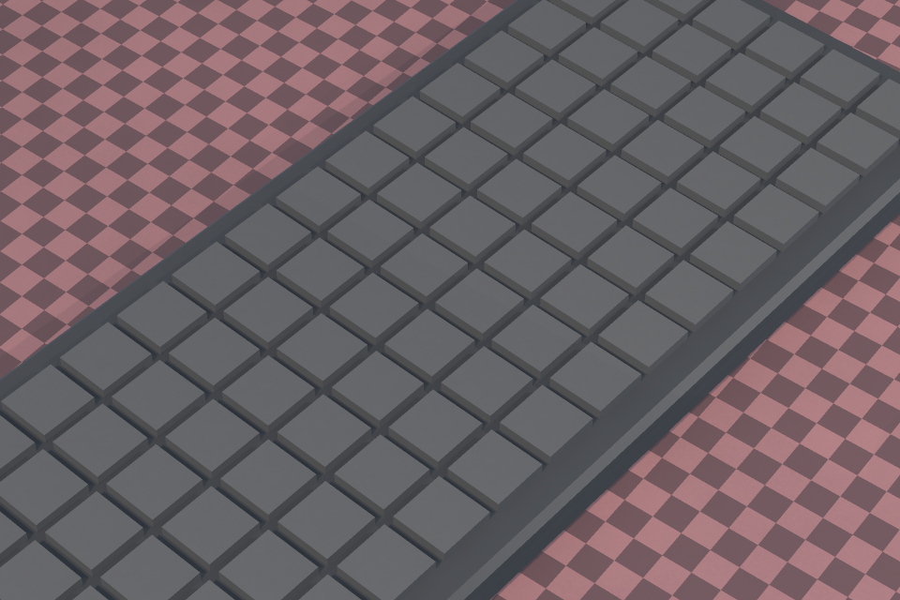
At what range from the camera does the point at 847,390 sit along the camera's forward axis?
0.549 m

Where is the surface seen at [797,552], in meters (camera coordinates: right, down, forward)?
(0.083, 0.060, 0.514)

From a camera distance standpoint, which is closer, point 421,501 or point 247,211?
point 421,501

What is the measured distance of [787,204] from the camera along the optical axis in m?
0.570

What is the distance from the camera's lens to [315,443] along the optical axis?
51.4 cm

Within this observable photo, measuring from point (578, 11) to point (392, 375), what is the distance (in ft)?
0.491

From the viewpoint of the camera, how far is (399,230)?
56.3cm

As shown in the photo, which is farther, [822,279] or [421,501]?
[822,279]

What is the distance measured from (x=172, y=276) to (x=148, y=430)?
0.162ft

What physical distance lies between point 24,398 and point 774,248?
197 mm

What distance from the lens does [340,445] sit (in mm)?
514

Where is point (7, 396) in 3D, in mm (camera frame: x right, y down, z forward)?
(-109, 24, 528)

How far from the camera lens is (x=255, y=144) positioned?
610mm

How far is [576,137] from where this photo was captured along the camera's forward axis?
588 mm

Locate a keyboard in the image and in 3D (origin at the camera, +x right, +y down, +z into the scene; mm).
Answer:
(450, 313), at (0, 3, 544)

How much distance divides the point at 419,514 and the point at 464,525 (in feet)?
0.036

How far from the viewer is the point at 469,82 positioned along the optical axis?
1.979 feet

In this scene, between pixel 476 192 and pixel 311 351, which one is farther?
pixel 476 192
